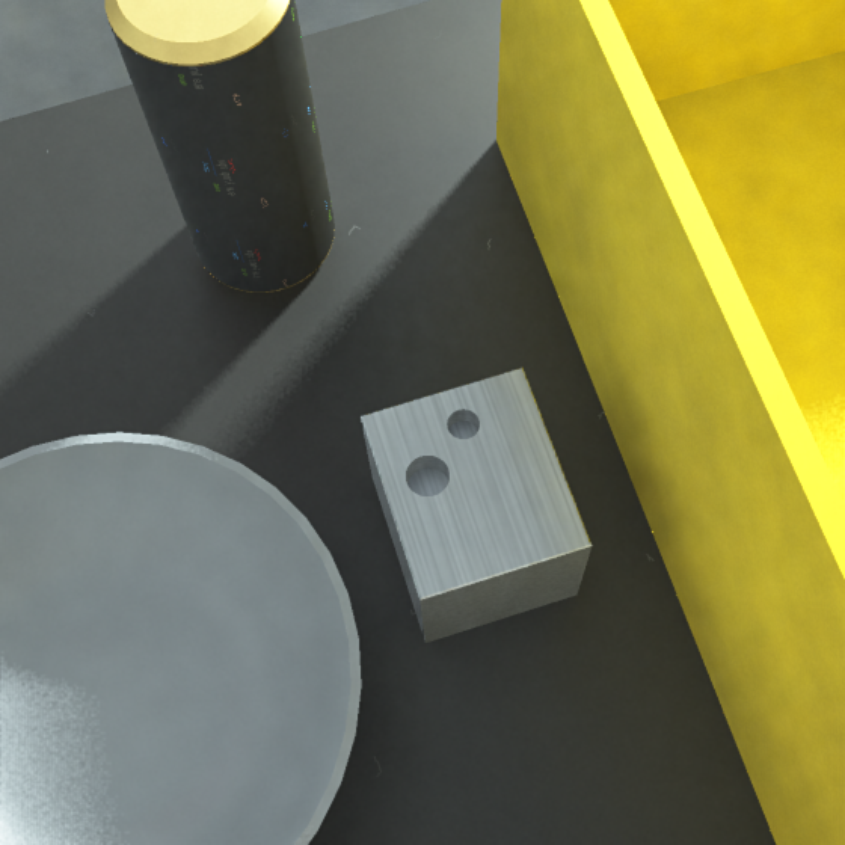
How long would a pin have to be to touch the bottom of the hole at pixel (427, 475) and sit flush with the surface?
0.011m.
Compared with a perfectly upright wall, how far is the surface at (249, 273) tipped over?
0°.
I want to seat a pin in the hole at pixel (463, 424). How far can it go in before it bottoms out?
0.009m.
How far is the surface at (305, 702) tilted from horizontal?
46°.
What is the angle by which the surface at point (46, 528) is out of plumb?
39°.
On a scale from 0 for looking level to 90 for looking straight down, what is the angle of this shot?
66°.
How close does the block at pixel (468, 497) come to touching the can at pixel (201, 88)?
0.080m.
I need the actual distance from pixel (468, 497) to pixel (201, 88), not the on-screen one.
0.140m.
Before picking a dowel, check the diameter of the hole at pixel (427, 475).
0.013m.
